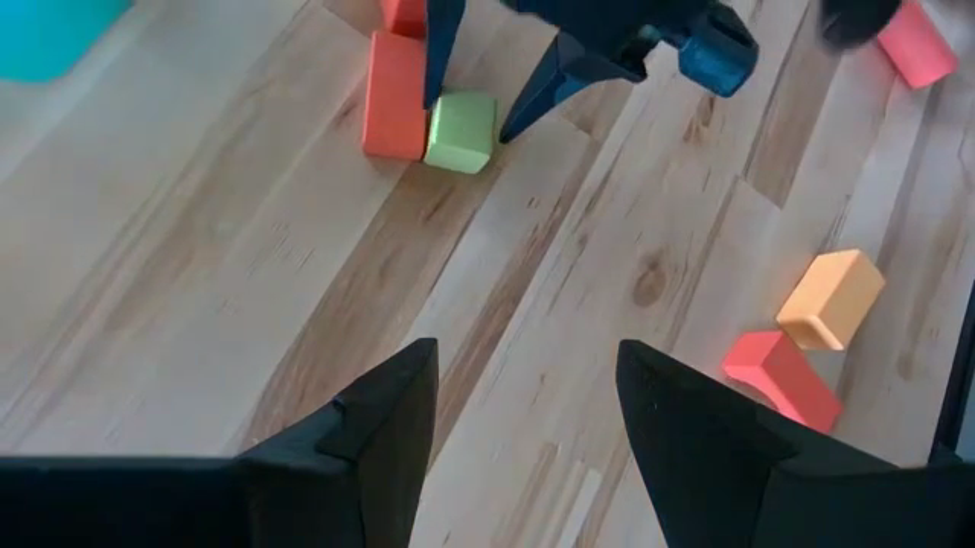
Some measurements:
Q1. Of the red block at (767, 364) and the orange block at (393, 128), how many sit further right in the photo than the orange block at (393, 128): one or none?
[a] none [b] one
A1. [b] one

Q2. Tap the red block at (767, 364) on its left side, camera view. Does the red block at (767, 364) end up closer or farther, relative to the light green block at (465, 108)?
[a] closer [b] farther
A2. [b] farther

